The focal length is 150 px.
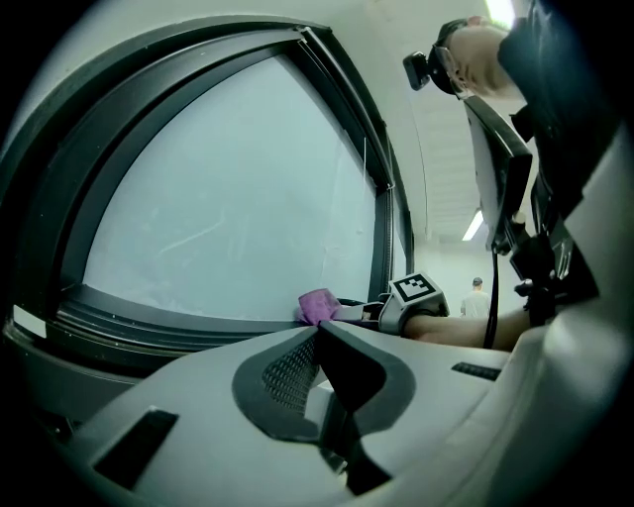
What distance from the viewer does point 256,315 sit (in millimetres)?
228

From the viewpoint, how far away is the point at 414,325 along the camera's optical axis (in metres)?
0.171

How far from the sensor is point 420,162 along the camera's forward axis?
1.486 m

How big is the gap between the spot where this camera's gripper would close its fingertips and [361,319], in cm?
12.8

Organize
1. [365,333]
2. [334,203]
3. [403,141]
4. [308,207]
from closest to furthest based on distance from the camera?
[365,333] < [308,207] < [334,203] < [403,141]

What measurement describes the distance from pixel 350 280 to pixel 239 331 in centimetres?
39.3

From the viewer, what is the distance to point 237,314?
203mm

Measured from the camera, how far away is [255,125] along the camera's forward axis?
0.220 meters

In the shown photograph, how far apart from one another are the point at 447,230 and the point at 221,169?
3974 mm

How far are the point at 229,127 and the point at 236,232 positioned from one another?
0.181m

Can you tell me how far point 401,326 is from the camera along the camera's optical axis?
173mm

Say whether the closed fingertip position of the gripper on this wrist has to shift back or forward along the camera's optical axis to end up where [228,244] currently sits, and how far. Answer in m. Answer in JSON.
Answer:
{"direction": "forward", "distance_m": 0.087}

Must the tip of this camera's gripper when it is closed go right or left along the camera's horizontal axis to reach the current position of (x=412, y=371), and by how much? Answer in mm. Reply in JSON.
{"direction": "right", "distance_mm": 31}

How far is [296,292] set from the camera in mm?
304

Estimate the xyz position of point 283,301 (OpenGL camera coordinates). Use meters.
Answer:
(-0.067, -0.094, -0.277)

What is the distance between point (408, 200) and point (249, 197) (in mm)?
2689

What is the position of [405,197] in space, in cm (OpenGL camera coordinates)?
(142.5, 90.5, -216.2)

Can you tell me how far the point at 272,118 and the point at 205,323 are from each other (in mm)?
397

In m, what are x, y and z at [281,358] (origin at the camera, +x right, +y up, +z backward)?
(-0.018, -0.054, -0.065)

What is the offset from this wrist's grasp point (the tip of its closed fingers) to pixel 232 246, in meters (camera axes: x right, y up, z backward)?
(-0.134, 0.063, -0.092)

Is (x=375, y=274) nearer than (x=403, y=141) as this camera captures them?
Yes

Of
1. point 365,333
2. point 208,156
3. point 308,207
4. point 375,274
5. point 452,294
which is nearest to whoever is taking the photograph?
point 365,333

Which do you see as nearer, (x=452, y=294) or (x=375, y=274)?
(x=375, y=274)

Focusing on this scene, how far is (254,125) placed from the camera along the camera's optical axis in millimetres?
218

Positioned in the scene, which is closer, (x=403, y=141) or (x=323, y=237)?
(x=323, y=237)

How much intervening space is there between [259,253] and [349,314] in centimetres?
18.3

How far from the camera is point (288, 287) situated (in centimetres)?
28.8
